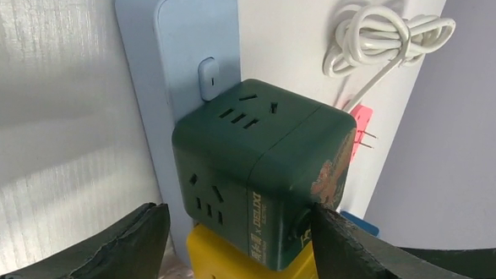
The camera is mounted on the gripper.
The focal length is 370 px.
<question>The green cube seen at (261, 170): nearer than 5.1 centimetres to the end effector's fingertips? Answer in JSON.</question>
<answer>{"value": true}</answer>
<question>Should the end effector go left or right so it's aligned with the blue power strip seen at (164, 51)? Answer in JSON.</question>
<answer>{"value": "left"}</answer>
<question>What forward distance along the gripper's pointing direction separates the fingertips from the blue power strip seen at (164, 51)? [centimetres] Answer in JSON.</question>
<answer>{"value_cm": 2.8}</answer>
